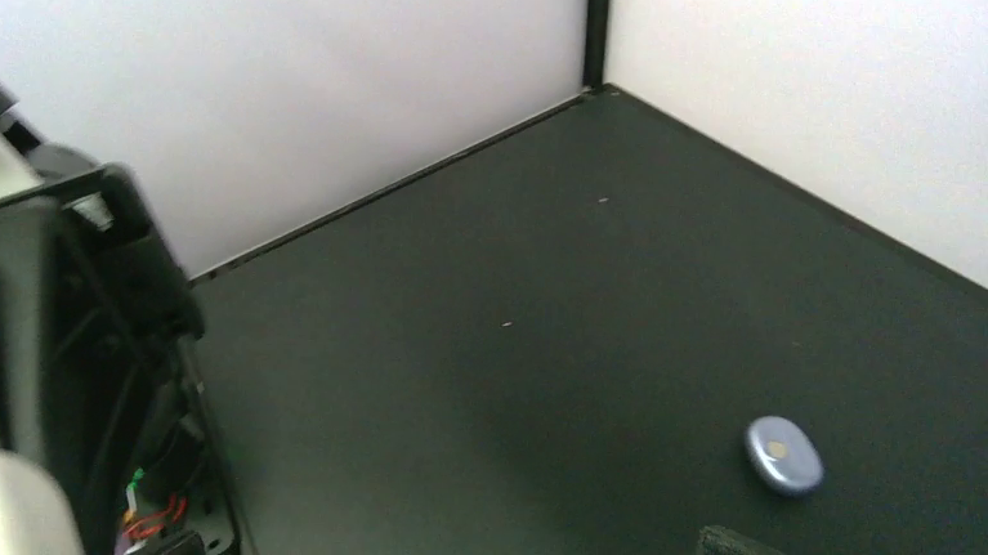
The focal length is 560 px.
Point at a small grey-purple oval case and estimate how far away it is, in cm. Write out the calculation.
Pixel: (785, 459)
Edge pixels: (757, 472), (808, 439)
Size in pixels = √((808 - 757)² + (472 - 439)²) = 61 px
True size ≈ 5.0 cm
Distance = focal length × true size / size in pixels = 560 × 5.0 / 61 = 45.9 cm
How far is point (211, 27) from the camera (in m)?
0.598
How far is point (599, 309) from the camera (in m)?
0.594
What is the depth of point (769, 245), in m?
0.623
